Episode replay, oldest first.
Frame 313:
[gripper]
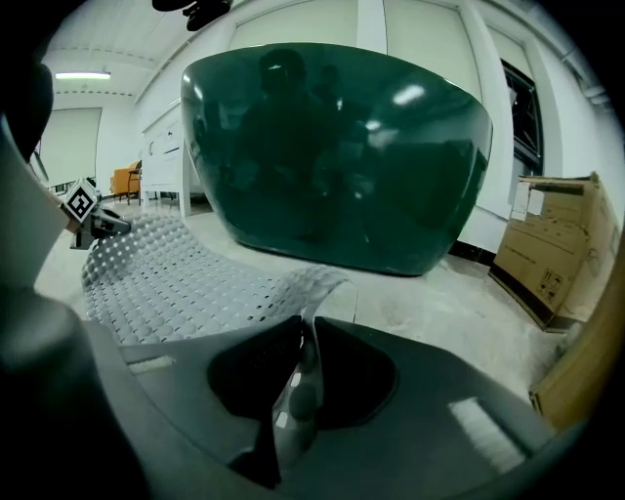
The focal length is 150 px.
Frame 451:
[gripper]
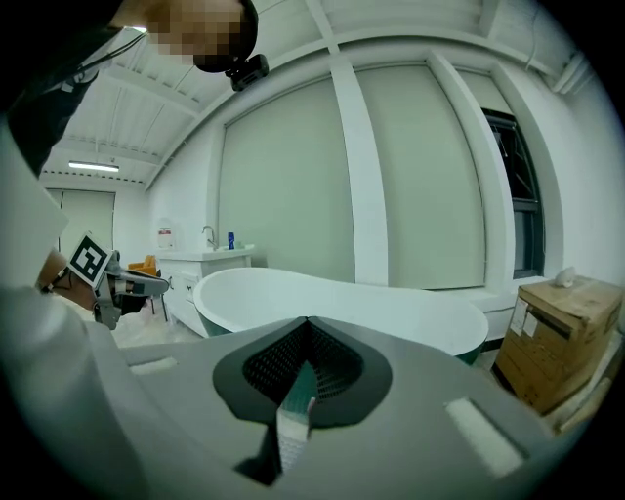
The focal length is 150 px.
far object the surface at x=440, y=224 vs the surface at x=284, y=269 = surface at x=284, y=269
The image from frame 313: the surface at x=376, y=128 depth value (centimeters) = 21
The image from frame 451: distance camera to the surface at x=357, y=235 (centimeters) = 93
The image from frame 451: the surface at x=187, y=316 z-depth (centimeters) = 101
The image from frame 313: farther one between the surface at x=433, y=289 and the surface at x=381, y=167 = surface at x=433, y=289
